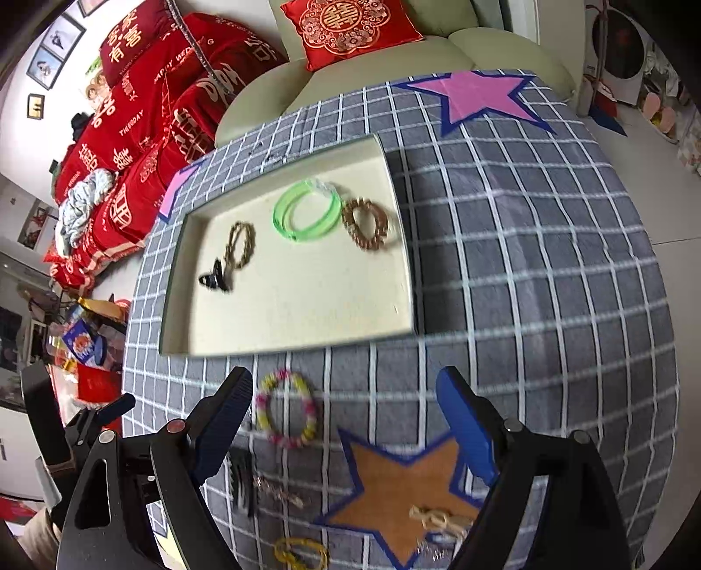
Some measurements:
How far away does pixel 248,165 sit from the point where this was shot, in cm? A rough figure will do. 37 centimeters
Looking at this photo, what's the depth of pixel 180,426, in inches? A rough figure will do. 3 inches
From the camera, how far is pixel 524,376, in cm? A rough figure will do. 16 centimeters
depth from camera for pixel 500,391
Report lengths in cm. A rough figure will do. 17 centimeters
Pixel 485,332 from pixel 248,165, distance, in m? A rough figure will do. 0.39 meters
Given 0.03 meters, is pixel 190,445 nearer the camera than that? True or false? false
